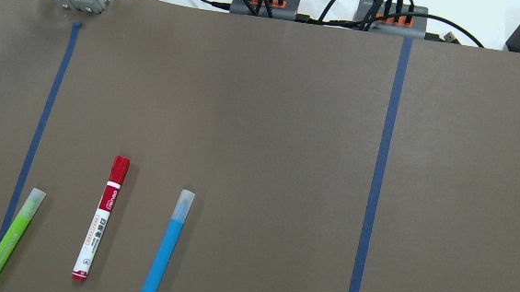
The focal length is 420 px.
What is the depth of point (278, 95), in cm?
48.6
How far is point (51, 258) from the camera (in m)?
0.479
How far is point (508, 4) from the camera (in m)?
0.581
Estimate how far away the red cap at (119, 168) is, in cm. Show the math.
Physical size ~ 2.9 cm
Edge pixels: (115, 181), (123, 157)
Apparent size = sqrt((123 - 115)**2 + (181 - 157)**2) = 25 px
Distance = focal length * physical size / apparent size = 420 * 2.9 / 25 = 48.7 cm
